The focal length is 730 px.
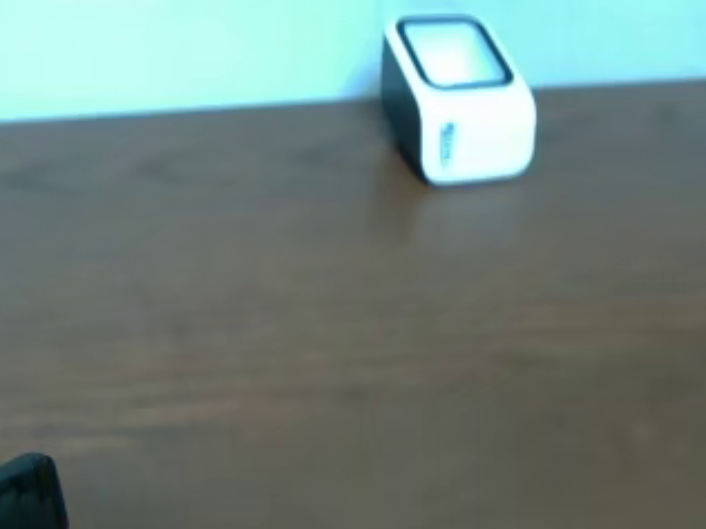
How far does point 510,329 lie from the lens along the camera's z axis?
0.381 metres

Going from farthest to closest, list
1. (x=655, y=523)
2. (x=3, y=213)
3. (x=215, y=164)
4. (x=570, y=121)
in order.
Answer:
(x=570, y=121) > (x=215, y=164) > (x=3, y=213) > (x=655, y=523)

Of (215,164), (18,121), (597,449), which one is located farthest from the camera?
(18,121)

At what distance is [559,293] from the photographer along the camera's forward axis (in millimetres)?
410

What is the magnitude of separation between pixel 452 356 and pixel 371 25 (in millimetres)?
327

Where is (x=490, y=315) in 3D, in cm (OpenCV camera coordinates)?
(7.5, 2.8, 39.2)

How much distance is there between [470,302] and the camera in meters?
0.400

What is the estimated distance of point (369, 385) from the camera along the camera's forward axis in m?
0.344

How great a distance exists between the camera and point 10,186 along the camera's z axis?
47.2cm

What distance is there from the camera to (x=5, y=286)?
391 millimetres

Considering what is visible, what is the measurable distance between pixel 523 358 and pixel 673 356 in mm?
82

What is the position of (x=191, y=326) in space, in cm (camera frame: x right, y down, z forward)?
(-8.0, 3.1, 37.1)

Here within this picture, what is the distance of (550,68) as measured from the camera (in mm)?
658

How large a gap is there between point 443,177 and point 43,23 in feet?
0.975

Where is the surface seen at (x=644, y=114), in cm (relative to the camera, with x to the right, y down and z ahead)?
(26.4, -13.5, 63.5)

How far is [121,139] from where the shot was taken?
533 millimetres

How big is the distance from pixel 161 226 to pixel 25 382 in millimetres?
136

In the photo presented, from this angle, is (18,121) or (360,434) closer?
(360,434)

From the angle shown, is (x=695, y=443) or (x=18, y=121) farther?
(x=18, y=121)

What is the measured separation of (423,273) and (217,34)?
10.40 inches

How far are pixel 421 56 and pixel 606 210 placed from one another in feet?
0.549

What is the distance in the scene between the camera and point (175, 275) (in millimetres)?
405

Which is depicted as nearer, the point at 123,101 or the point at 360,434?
the point at 360,434
